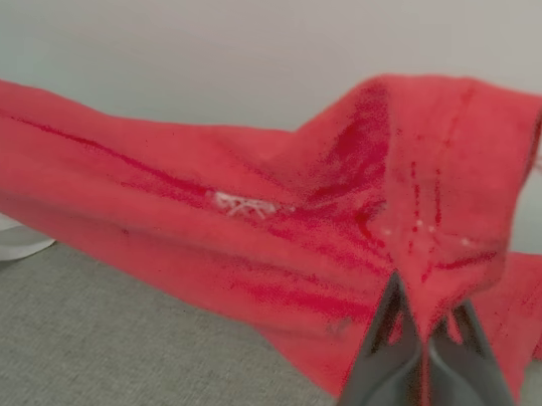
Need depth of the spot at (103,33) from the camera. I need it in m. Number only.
0.404
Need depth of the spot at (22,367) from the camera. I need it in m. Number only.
0.252
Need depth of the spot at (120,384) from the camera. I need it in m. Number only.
0.236
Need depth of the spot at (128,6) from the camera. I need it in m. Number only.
0.376
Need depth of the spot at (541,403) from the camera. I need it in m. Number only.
0.189
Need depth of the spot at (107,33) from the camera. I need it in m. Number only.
0.401
